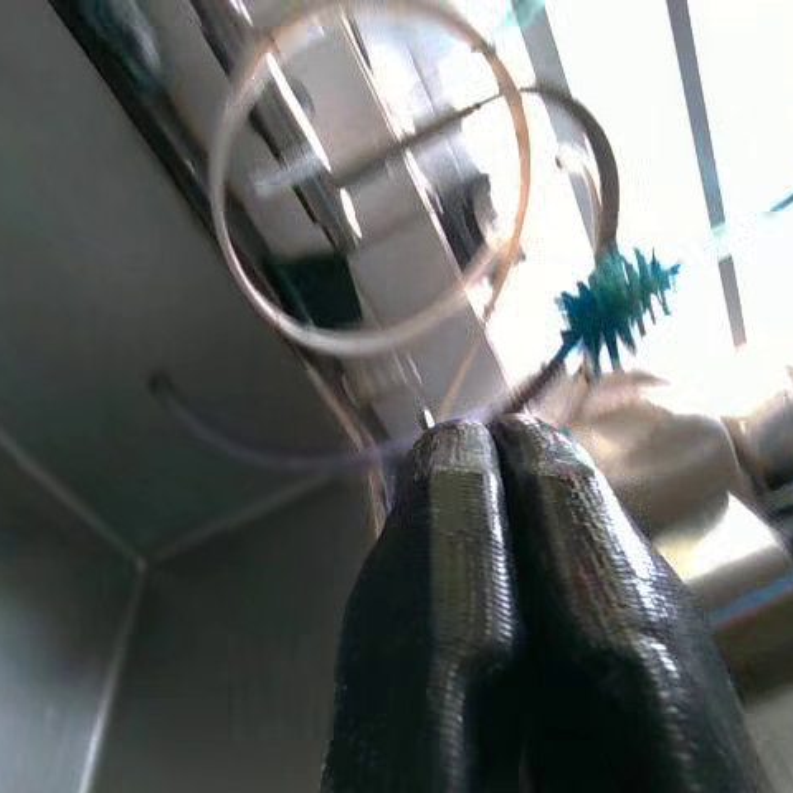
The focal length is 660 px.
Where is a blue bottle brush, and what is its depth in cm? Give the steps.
Location: (615, 301)
Edge pixels: (572, 351), (655, 257)
Size in the image = sqrt((655 - 572)^2 + (351 - 257)^2) = 125 px
True size ≈ 7.7 cm
Depth = focal length * true size / size in the image = 660 * 7.7 / 125 = 40.7 cm
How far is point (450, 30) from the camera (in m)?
0.418
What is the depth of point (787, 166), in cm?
55.7
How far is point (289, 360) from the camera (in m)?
0.499
